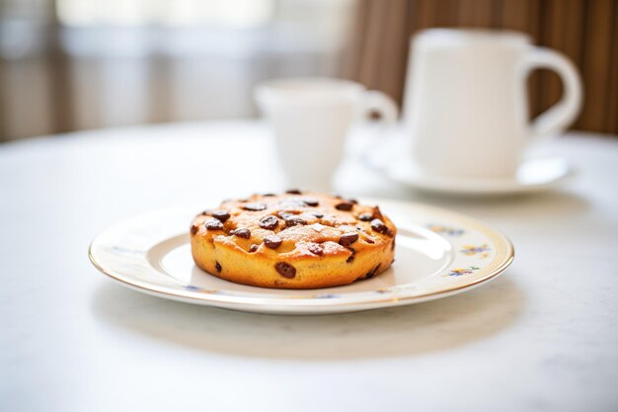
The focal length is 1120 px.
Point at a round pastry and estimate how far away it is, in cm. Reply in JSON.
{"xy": [293, 241], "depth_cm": 56.4}
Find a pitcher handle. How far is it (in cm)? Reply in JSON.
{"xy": [568, 99], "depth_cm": 79.3}
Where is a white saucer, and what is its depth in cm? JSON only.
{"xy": [454, 185], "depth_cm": 73.7}
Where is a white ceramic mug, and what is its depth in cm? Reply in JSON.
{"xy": [479, 102], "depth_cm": 75.8}
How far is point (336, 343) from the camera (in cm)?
52.7
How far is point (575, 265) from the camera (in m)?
0.62
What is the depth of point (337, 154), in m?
0.78
